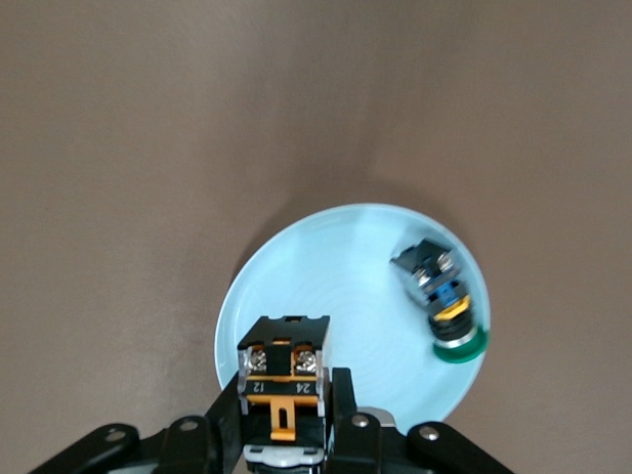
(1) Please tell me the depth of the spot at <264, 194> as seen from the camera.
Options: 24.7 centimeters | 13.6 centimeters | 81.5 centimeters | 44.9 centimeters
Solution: 24.7 centimeters
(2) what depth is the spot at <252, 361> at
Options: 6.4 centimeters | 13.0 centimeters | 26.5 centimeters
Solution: 13.0 centimeters
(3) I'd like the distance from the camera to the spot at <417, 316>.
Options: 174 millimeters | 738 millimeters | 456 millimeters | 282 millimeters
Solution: 282 millimeters
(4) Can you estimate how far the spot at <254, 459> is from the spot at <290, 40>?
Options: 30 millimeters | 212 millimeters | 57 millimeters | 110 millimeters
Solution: 212 millimeters
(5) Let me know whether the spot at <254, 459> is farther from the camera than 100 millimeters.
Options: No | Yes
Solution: Yes
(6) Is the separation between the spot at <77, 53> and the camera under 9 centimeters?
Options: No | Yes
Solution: No
